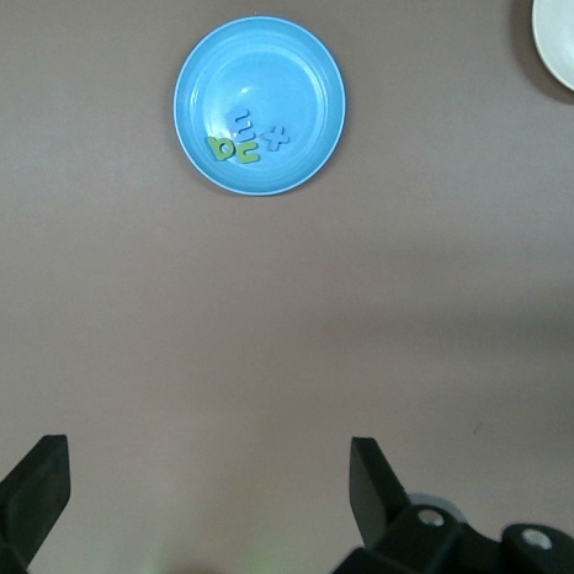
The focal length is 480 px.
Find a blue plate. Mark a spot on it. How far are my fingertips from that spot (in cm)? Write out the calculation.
Where the fingertips would meet: at (209, 464), depth ≈ 16.4 cm
Blue plate: at (261, 88), depth ≈ 56.7 cm
Ahead = object depth - fingertip depth = 56.7 - 16.4 = 40.3 cm
Right of the fingertips ≈ 3.7 cm
Down from the fingertips ≈ -29.5 cm
Total distance = √(ahead² + right² + down²) = √(40.3² + 3.7² + (-29.5)²) = 50.1 cm
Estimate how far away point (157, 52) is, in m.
0.570
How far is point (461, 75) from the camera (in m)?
0.560
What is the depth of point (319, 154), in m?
0.567
